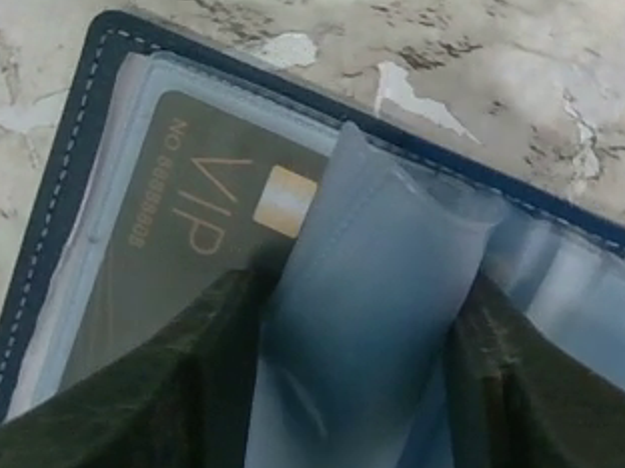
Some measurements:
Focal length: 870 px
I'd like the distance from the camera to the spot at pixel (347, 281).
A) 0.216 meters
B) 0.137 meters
B) 0.137 meters
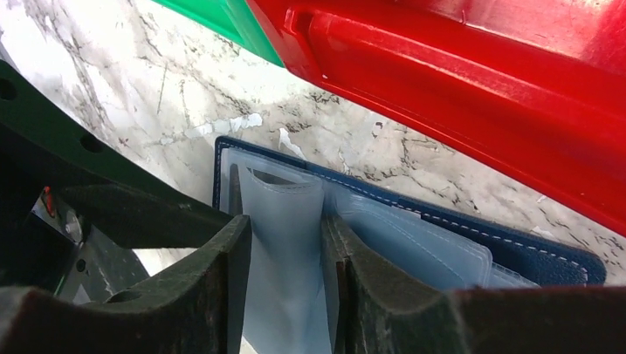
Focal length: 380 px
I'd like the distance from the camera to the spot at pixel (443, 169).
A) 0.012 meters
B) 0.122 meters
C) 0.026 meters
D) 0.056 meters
B) 0.122 meters
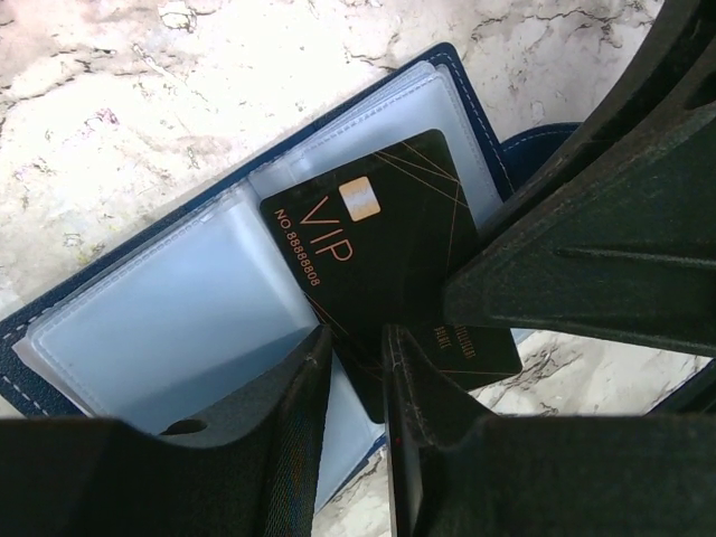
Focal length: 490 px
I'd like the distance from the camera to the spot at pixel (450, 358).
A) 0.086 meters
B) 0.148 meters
B) 0.148 meters
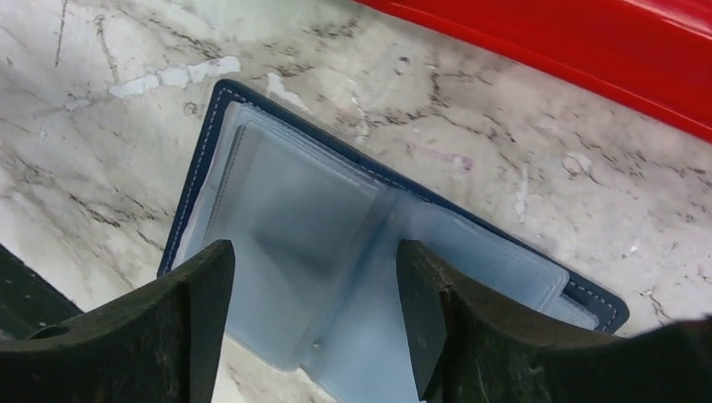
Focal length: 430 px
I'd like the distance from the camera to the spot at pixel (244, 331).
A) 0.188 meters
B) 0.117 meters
A) 0.188 meters
